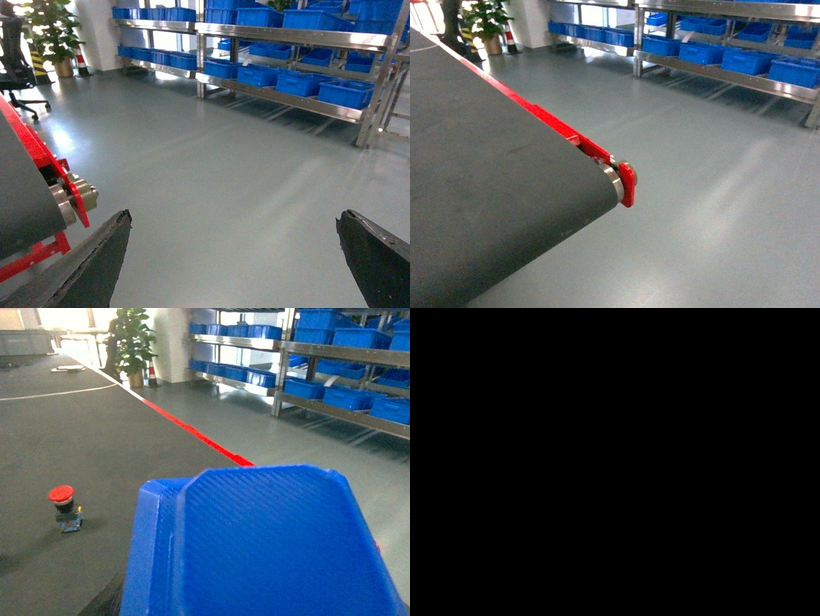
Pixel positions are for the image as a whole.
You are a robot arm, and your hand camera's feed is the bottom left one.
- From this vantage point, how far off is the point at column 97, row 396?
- Its depth is about 1.224 m.
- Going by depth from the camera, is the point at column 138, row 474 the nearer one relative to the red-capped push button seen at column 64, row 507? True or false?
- False
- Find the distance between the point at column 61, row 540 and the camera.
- Maybe 0.434 m.
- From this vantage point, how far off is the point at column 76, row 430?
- The point at column 76, row 430 sits about 0.872 m away.
